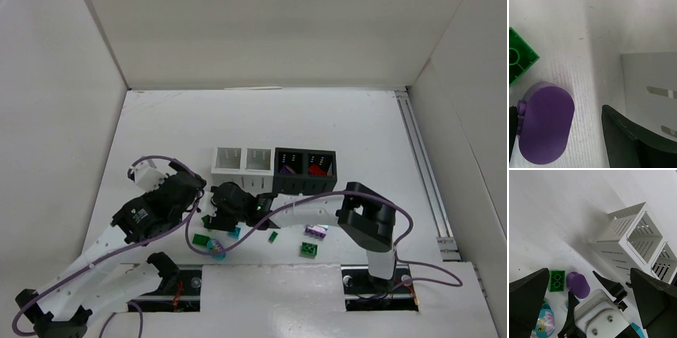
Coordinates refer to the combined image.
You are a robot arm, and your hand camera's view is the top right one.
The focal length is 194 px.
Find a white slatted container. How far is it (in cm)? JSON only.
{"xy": [675, 89], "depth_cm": 13.8}
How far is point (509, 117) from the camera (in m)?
0.13
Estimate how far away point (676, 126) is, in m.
0.14
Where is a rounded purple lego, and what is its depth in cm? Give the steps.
Location: (546, 125)
Opposite edges: (518, 117), (569, 129)
Size in pixels = √((569 - 518)² + (129 - 117)²) = 52 px
Actual size ≈ 4.0 cm
Depth = focal length × actual size / size in pixels = 194 × 4.0 / 52 = 14.9 cm
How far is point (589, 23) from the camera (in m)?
0.18
